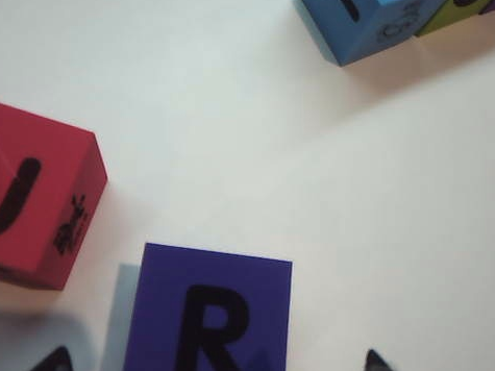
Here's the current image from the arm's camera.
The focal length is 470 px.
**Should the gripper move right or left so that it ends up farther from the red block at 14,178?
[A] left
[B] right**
B

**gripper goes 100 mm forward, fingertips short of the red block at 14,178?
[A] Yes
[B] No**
B

